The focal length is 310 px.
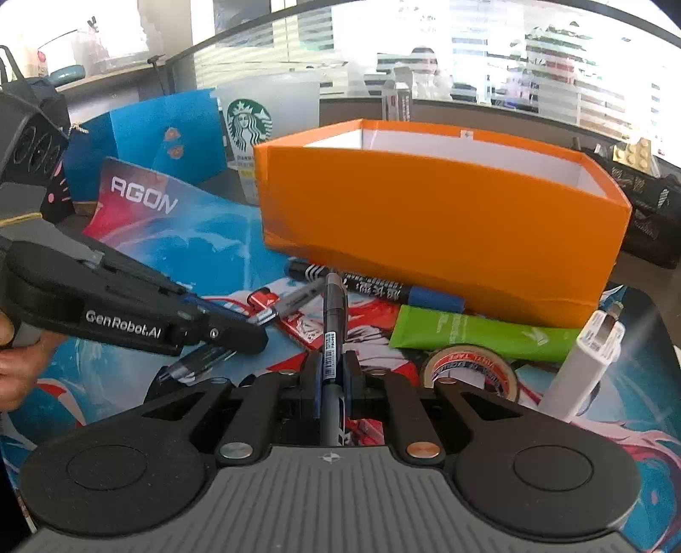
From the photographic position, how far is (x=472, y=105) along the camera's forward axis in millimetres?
404

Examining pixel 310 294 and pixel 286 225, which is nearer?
pixel 310 294

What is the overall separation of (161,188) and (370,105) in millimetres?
383

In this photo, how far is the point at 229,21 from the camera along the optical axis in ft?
2.45

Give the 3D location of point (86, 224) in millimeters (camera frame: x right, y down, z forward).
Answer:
(-454, -109, 462)

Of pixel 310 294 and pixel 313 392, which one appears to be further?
pixel 310 294

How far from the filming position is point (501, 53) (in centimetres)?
33.1

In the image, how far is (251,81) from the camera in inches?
12.38

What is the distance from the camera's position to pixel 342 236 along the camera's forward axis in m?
0.24

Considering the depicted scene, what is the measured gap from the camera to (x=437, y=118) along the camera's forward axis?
1.471ft

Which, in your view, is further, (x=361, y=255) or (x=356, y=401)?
(x=361, y=255)

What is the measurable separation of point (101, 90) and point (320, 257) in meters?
1.15

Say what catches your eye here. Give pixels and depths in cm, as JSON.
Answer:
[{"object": "blue paper bag", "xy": [162, 136], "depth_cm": 46.6}]

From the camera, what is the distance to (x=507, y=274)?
0.18m

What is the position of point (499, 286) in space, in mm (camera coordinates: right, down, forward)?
(111, 3, 185)

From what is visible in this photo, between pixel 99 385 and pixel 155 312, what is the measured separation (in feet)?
0.40

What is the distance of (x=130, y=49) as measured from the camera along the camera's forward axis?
0.66 meters

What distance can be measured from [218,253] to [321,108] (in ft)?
1.37
